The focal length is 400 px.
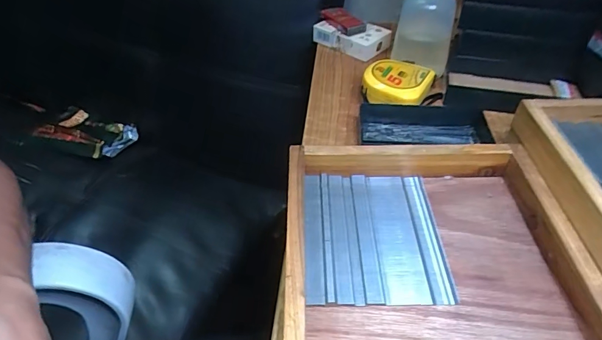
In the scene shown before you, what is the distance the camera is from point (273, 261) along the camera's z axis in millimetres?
742

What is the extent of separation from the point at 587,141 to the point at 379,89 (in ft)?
0.626

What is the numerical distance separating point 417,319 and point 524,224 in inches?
5.01

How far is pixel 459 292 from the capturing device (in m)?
0.276

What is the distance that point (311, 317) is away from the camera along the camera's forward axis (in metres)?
0.265

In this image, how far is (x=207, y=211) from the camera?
816 millimetres

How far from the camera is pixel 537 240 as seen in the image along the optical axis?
30.1 cm

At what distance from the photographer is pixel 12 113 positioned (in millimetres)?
1142

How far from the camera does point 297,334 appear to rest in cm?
22.8

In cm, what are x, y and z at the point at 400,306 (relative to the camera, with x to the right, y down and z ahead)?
(6.6, 9.0, 26.7)

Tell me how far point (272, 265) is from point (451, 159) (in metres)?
0.469

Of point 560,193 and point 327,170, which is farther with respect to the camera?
point 327,170

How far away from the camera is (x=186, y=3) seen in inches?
39.98

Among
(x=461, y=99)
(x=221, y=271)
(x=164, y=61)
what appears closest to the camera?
(x=461, y=99)

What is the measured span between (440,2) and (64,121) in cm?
95.8

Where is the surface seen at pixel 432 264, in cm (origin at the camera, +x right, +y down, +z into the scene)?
(9.6, 6.8, 29.2)

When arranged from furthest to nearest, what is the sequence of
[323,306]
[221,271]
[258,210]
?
[258,210] → [221,271] → [323,306]

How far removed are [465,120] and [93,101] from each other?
1.043m

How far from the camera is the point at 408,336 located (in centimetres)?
25.3

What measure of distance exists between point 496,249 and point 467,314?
6.3 cm

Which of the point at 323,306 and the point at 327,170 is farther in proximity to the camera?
the point at 327,170

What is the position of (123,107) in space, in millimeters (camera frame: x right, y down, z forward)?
(-474, -168, 1088)

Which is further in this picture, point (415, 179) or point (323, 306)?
point (415, 179)
